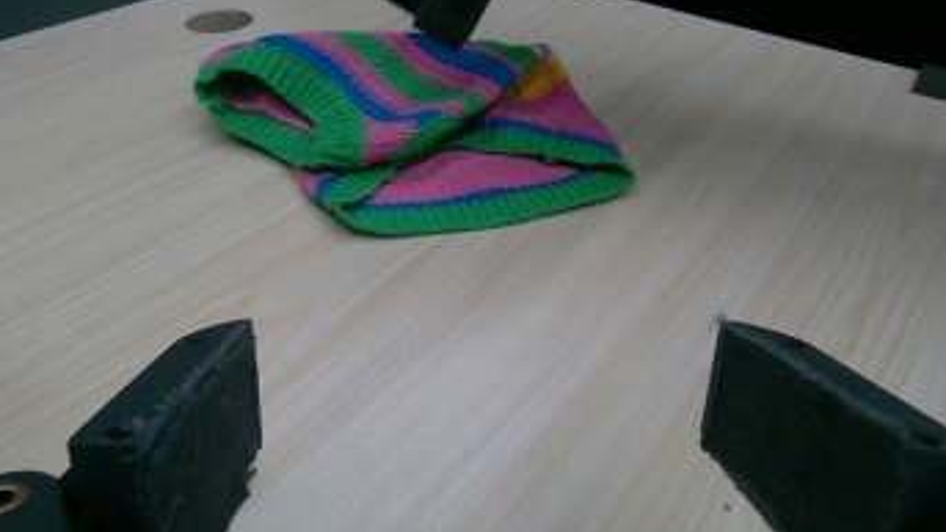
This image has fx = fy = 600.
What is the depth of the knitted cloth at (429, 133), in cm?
31.7
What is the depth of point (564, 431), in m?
0.20
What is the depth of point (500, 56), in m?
0.32
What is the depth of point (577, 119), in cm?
32.3
